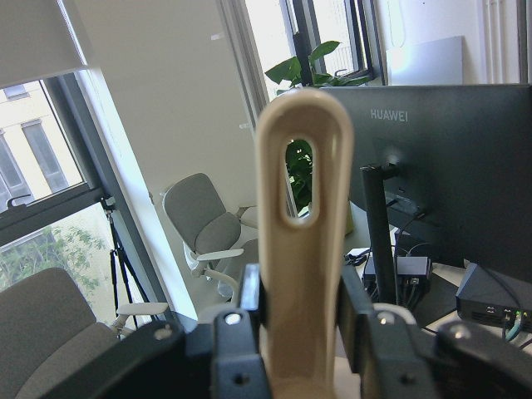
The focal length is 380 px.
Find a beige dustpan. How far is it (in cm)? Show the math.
Location: (300, 249)
Opposite edges: (259, 243), (342, 243)
Span in pixels = 342 − 259 = 83 px
Real span ≈ 3.0 cm
Distance = focal length × real span ÷ span in pixels = 380 × 3.0 ÷ 83 = 13.7 cm
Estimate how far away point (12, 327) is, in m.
1.080
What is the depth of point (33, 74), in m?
1.443
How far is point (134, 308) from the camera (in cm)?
135.0
